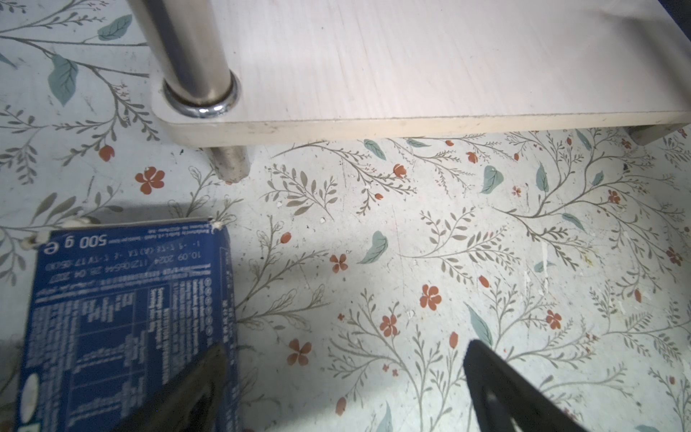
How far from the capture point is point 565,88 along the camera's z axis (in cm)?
17.5

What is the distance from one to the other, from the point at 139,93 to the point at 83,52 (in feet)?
0.157

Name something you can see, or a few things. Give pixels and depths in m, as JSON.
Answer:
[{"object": "narrow blue box", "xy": [123, 310], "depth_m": 0.100}]

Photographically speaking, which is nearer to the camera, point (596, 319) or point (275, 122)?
point (275, 122)

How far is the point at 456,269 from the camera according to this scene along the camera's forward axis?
0.181 m

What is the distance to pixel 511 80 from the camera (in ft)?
0.533

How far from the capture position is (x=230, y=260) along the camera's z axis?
0.146 meters

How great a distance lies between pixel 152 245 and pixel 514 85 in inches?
8.98

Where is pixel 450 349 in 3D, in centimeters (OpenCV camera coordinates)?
(7.0, 8.3, 16.0)

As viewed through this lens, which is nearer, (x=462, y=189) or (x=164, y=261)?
(x=164, y=261)

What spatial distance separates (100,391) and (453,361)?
178 millimetres

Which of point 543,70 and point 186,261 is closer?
point 186,261

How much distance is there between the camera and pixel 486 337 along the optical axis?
0.168 m

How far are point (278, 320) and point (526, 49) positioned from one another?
0.248 meters

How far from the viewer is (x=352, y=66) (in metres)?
0.133

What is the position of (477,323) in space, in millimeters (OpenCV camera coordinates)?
(93, 71, 170)

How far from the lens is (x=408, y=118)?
0.431ft

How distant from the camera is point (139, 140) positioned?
158 millimetres
